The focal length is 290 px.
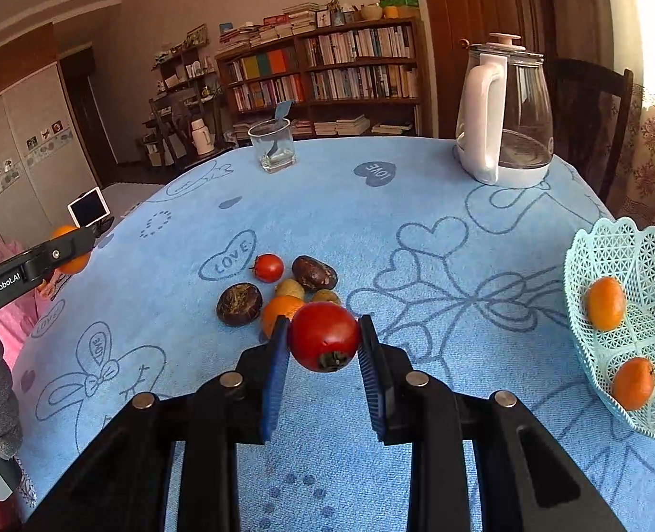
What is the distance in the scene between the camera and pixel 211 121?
2118 mm

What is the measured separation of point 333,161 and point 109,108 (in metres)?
5.170

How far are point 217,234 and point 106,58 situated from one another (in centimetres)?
505.1

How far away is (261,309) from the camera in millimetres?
256

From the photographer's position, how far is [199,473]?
4.5cm

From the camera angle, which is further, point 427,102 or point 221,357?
point 427,102

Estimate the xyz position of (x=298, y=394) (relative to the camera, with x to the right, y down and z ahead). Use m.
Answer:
(-0.020, 0.091, 0.192)

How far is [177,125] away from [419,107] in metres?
1.778

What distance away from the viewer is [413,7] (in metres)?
1.151

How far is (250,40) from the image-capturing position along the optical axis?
1.657 m

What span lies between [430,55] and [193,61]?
2.213 m

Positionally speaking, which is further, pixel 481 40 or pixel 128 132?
pixel 128 132

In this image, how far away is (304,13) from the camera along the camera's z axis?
4.485ft

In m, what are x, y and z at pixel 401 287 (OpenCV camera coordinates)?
(0.063, 0.019, 0.247)

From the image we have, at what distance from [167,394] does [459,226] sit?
0.320 m

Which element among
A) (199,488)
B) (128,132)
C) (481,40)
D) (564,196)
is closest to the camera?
(199,488)

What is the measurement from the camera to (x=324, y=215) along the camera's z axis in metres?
0.345

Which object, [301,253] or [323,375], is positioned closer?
[323,375]

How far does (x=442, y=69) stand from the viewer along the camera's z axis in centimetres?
145.5

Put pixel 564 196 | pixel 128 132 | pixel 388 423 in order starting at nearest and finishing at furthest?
pixel 388 423 → pixel 564 196 → pixel 128 132

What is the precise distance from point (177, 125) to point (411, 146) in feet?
7.005

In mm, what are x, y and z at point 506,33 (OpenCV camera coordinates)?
(1090, -1364, 1080)

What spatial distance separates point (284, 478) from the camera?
14.8 cm
